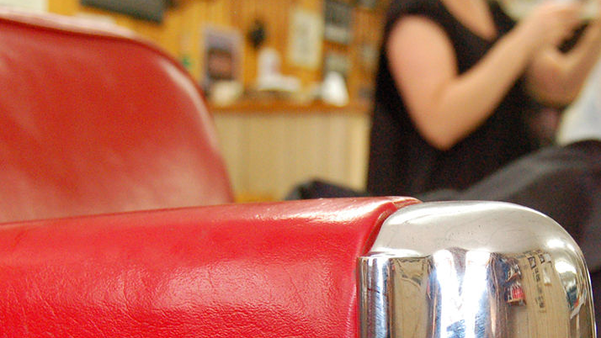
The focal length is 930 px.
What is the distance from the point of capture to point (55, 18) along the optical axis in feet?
3.10

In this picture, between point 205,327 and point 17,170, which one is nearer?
point 205,327

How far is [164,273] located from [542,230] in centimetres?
15

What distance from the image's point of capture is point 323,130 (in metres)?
3.27

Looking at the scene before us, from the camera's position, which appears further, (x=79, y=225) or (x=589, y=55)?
(x=589, y=55)

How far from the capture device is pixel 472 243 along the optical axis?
326 millimetres

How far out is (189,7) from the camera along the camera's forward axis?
17.7 feet

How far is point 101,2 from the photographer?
483 cm

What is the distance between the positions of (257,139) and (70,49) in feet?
7.90

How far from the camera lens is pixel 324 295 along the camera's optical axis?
1.08ft

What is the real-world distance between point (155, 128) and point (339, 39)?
5625 millimetres

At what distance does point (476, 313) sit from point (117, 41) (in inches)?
28.8

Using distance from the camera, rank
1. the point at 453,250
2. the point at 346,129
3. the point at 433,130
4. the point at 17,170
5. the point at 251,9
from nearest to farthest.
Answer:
the point at 453,250 → the point at 17,170 → the point at 433,130 → the point at 346,129 → the point at 251,9

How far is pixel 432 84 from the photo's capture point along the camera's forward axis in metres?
1.56

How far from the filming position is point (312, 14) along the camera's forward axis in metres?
6.25

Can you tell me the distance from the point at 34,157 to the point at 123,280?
0.46 metres

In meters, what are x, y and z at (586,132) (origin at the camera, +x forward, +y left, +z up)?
(2.55, -0.80, 0.10)

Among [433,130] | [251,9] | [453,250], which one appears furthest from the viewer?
[251,9]

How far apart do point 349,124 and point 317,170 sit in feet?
0.65

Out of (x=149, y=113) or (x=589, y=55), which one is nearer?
(x=149, y=113)

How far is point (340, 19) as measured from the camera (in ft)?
21.4

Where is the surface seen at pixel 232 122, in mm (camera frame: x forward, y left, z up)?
(3413, 236, 165)

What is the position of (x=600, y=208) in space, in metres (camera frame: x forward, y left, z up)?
(1.02, -0.34, -0.04)
